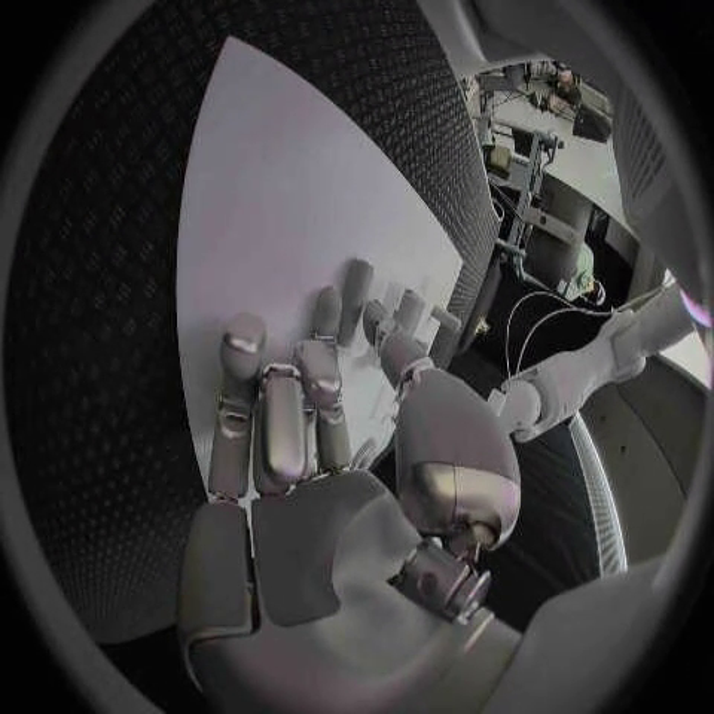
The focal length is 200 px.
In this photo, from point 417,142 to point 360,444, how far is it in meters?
0.32

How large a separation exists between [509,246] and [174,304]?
1.34m

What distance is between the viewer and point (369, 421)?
0.30 metres

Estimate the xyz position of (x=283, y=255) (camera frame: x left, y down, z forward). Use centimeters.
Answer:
(3.6, -4.2, 9.5)

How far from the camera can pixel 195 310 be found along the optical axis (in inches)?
2.88

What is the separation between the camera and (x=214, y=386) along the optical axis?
0.10 metres

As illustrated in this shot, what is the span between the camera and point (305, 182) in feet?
0.28

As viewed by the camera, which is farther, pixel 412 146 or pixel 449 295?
pixel 449 295

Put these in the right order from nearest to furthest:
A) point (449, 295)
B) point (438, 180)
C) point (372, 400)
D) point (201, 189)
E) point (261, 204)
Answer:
point (201, 189)
point (261, 204)
point (438, 180)
point (372, 400)
point (449, 295)

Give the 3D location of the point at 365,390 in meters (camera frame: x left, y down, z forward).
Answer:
(-0.015, 0.032, 0.234)

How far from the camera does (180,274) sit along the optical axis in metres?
0.06

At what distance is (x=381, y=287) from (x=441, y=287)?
0.17 meters

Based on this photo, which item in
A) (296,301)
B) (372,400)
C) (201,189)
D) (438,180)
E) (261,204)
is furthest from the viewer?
(372,400)

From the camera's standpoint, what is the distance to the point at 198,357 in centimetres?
8.2

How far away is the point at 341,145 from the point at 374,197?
39mm

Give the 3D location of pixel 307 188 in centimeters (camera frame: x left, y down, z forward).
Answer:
(2.3, -6.9, 8.7)

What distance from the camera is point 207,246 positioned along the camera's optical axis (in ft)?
0.22

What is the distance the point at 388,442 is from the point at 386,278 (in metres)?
0.41

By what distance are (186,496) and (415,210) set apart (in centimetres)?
26.8

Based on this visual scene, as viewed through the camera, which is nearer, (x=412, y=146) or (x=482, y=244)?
(x=412, y=146)

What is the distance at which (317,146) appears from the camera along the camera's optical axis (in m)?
0.08

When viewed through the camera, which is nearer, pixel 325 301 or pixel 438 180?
pixel 325 301

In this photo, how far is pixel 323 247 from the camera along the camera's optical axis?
111 millimetres
